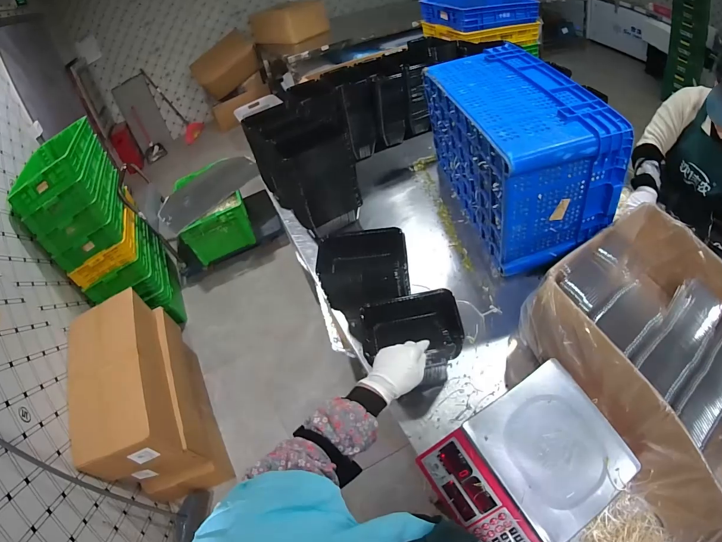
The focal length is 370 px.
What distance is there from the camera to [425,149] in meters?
1.28

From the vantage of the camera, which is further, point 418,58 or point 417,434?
point 418,58

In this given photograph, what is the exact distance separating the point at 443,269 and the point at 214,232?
4.504 ft

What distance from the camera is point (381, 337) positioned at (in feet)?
2.48

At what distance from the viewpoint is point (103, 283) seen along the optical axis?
1.44 metres

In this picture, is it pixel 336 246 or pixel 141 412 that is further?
pixel 141 412

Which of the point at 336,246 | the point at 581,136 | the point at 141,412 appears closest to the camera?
the point at 581,136

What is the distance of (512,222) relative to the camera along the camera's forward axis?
2.409ft

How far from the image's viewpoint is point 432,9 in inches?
59.09

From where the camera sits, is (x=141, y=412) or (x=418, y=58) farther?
(x=418, y=58)

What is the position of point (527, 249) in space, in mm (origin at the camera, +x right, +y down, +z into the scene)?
(402, -46, 816)

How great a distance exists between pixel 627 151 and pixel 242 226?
1.79 meters

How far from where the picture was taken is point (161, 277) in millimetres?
1723

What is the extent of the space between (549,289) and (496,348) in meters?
0.21

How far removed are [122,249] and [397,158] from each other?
4.092ft

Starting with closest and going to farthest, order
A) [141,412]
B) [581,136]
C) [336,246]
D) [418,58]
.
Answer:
[581,136]
[336,246]
[141,412]
[418,58]

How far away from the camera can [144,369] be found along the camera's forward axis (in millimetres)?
1093

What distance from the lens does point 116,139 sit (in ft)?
8.94

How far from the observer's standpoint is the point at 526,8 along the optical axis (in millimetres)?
1409

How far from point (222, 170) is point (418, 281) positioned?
1570 mm

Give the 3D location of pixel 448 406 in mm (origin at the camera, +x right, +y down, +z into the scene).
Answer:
(176, 273, 688)

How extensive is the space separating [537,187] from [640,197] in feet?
1.59

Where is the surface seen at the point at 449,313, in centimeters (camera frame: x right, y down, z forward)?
(16.8, 8.3, 68.6)
